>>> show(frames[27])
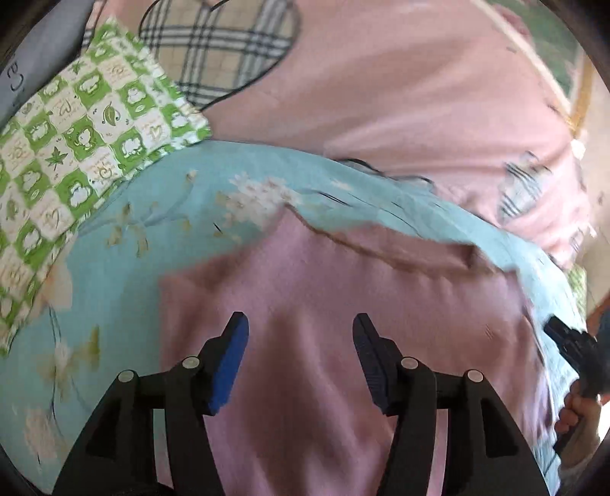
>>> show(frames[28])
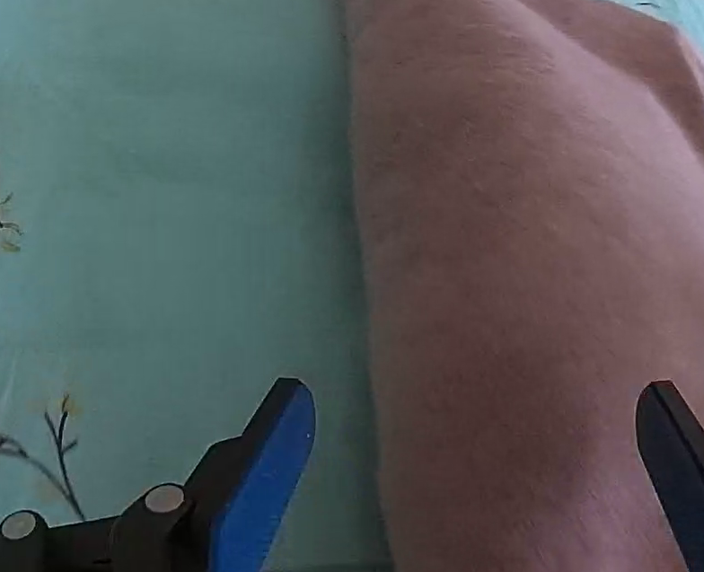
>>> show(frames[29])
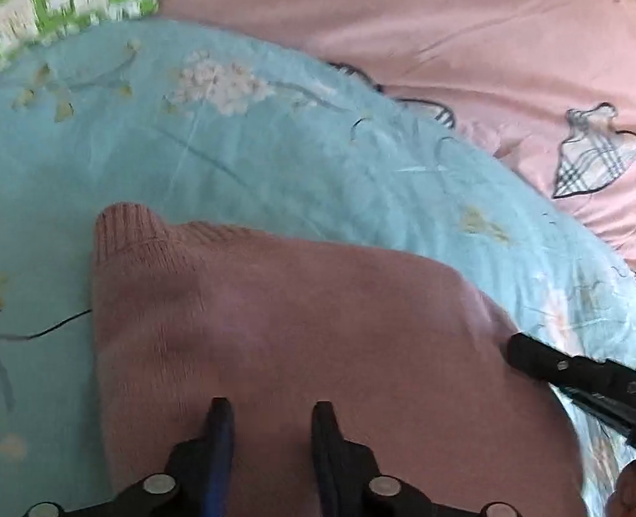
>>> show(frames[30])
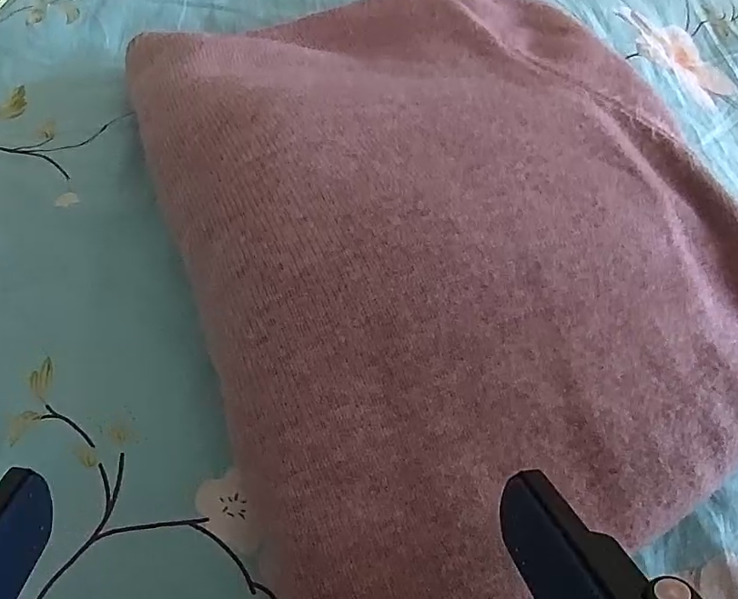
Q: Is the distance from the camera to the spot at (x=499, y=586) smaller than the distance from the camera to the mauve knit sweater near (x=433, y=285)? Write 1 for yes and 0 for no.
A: 1
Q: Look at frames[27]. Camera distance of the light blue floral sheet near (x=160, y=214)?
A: 18 centimeters.
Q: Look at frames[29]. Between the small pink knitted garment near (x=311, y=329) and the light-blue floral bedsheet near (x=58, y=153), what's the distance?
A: About 17 centimeters, straight-line.
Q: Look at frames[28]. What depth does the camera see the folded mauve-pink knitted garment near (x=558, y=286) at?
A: 14 centimeters, roughly.
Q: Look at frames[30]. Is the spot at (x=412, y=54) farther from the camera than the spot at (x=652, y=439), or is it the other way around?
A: The spot at (x=412, y=54), it's more distant.
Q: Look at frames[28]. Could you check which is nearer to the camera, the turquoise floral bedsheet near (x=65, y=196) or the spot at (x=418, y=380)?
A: The nearer one is the spot at (x=418, y=380).
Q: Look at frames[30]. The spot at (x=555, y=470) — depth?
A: The camera is 14 centimeters from the spot at (x=555, y=470).
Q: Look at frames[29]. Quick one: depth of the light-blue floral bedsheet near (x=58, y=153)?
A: The depth is 18 centimeters.
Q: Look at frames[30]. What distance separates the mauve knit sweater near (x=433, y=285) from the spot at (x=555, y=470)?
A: Around 6 centimeters.
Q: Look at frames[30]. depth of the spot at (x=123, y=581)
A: Looks like 14 centimeters.
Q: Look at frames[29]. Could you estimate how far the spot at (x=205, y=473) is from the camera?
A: It's 8 centimeters away.
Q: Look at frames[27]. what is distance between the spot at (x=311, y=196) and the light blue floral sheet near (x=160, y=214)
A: Approximately 15 centimeters.
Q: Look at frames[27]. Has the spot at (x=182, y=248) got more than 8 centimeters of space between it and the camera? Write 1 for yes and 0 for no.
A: 1
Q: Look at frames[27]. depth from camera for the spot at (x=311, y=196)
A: Approximately 24 centimeters.
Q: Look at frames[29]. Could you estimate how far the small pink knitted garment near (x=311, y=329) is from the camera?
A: 15 centimeters from the camera.
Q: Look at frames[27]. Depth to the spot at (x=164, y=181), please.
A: Maybe 20 centimeters.
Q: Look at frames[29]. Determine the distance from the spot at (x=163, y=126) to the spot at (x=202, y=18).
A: About 17 centimeters.
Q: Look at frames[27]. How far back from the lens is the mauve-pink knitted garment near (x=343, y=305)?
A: 18 centimeters.
